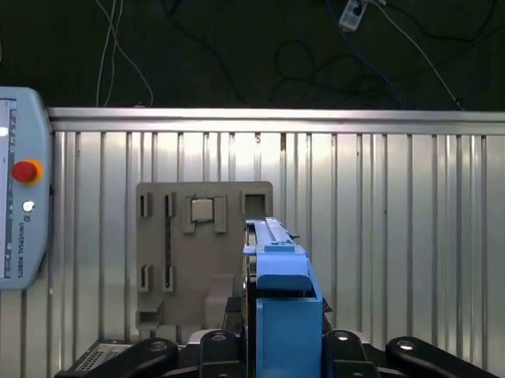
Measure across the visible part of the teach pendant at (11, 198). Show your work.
Actual size: about 29.5 cm
Edge pixels: (11, 87), (11, 289)
Size in the image = 289 - 87 = 202 px
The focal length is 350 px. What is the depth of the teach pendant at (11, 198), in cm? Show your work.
Depth = focal length * actual size / size in the image = 350 * 29.5 / 202 = 51.1 cm
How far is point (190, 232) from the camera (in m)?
0.529
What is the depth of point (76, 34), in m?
1.385
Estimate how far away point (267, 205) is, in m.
0.533
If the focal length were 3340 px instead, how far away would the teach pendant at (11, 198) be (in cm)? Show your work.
Depth = focal length * actual size / size in the image = 3340 * 29.5 / 202 = 487.8 cm
